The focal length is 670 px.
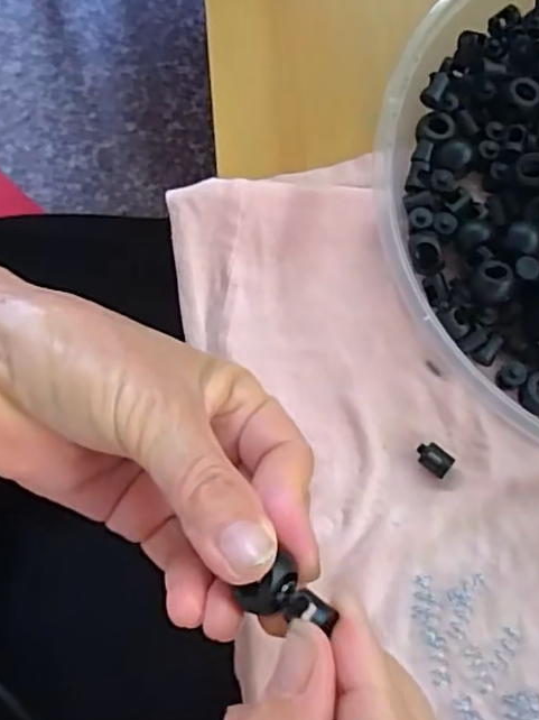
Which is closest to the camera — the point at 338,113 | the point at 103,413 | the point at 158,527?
the point at 103,413

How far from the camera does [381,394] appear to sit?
10.51 inches

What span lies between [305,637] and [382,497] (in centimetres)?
9.7

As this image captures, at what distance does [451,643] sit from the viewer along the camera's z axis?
245mm

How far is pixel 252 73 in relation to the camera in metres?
0.37

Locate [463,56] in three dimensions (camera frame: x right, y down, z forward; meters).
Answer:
(0.085, -0.131, 0.270)

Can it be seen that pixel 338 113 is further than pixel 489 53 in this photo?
Yes

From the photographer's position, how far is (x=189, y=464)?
0.642 ft

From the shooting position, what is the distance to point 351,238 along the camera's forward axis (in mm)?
278

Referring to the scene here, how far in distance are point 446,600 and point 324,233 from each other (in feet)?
0.50

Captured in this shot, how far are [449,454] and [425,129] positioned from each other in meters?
0.14

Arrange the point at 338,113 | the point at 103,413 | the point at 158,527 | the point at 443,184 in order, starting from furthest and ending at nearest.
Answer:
the point at 338,113
the point at 443,184
the point at 158,527
the point at 103,413

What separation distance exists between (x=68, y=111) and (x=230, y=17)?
0.61 meters

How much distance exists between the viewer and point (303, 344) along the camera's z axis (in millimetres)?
274

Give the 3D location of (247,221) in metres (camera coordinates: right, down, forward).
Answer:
(-0.005, -0.058, 0.279)

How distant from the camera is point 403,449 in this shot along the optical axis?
0.26 metres

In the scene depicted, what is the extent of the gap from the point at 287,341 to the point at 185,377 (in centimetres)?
6.3

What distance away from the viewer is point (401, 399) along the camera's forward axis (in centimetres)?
26.6

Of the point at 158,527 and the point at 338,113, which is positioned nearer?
the point at 158,527

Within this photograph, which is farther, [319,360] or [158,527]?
[319,360]

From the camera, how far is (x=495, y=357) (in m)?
0.26

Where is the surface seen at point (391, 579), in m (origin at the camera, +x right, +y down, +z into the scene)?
(0.049, 0.082, 0.251)

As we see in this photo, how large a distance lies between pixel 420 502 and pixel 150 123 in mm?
758
